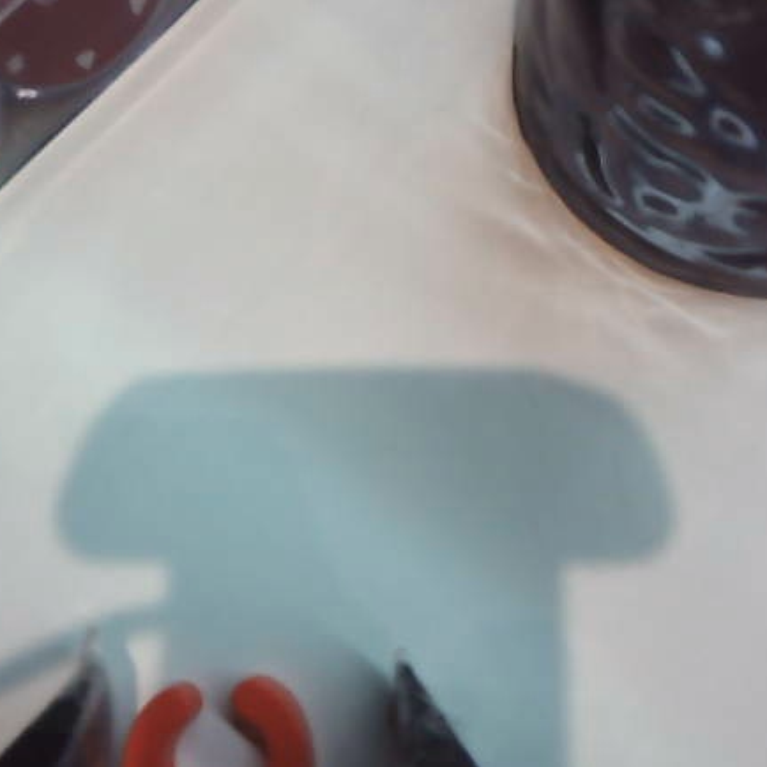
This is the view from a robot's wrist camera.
Is 200 millimetres more than the distance from the fingertips to the dark mug? Answer in JSON. Answer: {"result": true}
